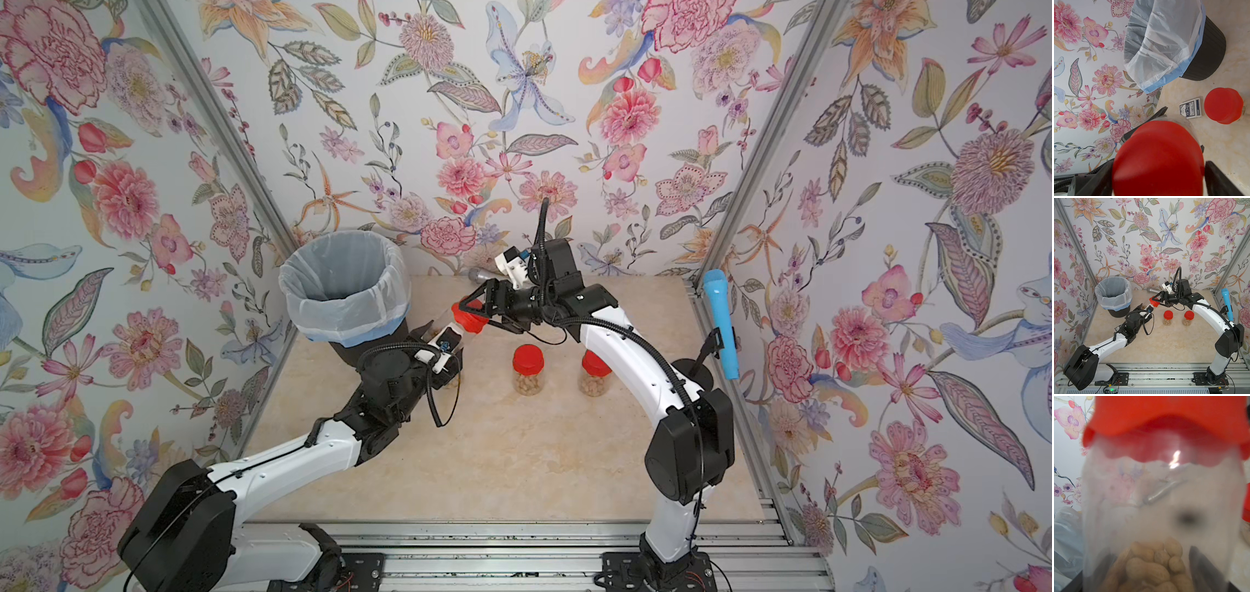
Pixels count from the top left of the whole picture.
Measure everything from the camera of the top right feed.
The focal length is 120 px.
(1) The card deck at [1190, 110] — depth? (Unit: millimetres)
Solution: 455 millimetres
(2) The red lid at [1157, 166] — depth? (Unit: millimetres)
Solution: 76 millimetres
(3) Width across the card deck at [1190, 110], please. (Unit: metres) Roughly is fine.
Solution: 0.07 metres
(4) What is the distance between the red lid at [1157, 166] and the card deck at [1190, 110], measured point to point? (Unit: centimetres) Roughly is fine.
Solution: 40 centimetres
